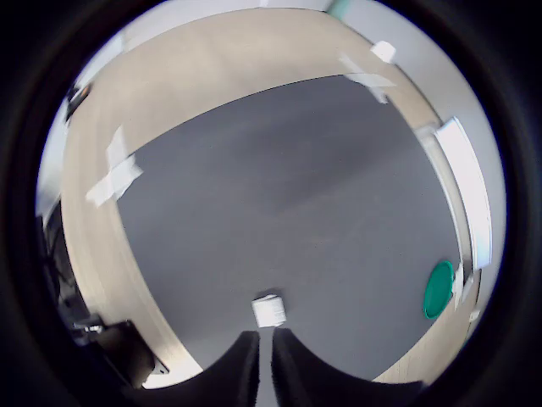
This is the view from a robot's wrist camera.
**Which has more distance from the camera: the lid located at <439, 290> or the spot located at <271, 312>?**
The lid.

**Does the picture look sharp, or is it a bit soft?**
It looks a bit soft, with dark rounded edges around the view.

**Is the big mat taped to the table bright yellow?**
No, it's dark grey.

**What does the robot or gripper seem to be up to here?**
Possibly reaching for the small white object; it's not certain.

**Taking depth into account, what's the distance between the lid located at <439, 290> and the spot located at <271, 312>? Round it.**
10 in.

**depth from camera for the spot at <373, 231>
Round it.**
9 in.

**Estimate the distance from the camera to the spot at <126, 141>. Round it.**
8 in.

